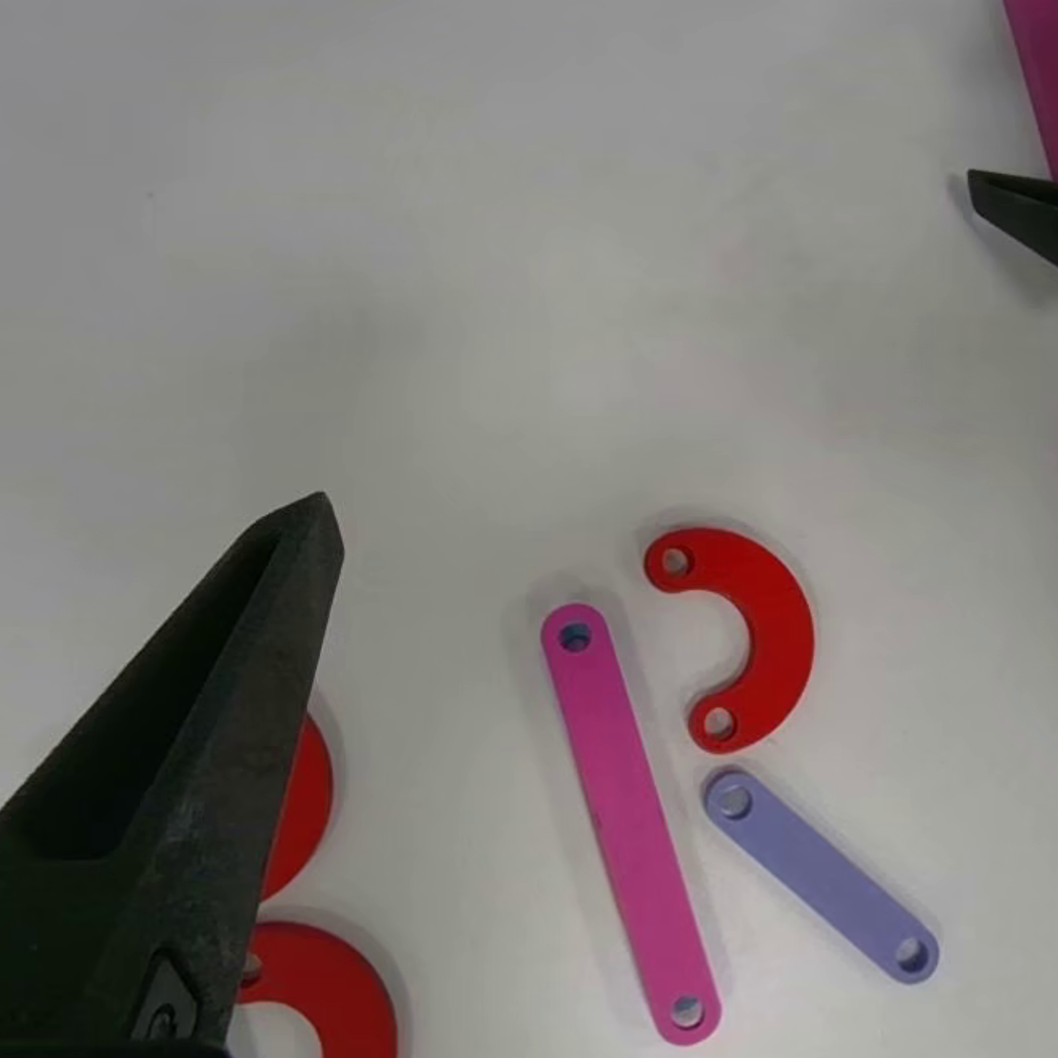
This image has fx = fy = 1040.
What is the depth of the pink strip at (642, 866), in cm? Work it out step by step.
Actual size ≈ 13.2 cm
Endpoints: (564, 607), (695, 1043)
Size in pixels = √((695 - 564)² + (1043 - 607)²) = 455 px
Distance from the camera = focal length × actual size / size in pixels = 1040 × 13.2 / 455 = 30.2 cm
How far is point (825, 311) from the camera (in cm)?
33.4
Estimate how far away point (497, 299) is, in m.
0.32
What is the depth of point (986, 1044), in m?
0.32
